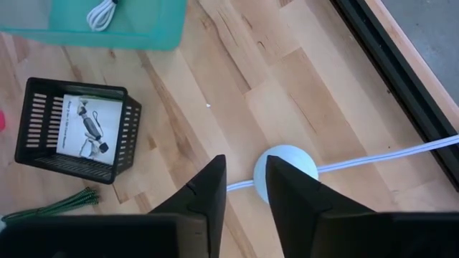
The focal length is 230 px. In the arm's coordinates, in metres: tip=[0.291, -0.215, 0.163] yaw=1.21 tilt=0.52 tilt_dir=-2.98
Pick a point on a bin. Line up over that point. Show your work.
Bin: pixel (36, 154)
Where the gripper would land: (276, 156)
Error right in the picture: about -0.315 m
Error up in the picture: about -0.001 m
Picture right, in the arm's axes = (cos(yaw), sin(yaw)) = (cos(1.21), sin(1.21)) = (0.353, 0.936)
Picture up, in the arm's axes = (-sin(yaw), cos(yaw)) = (-0.936, 0.353)
Move = error right * picture right + error up * picture up = -0.315 * (0.353, 0.936) + (-0.001) * (-0.936, 0.353) = (-0.110, -0.295) m
Goal = tip + move = (0.291, -0.215) + (-0.110, -0.295) = (0.181, -0.510) m
Length of the move = sqrt((-0.110)^2 + (-0.295)^2) = 0.315 m
Lined up to begin with (within 0.02 m)? 0.315 >= 0.02, so no
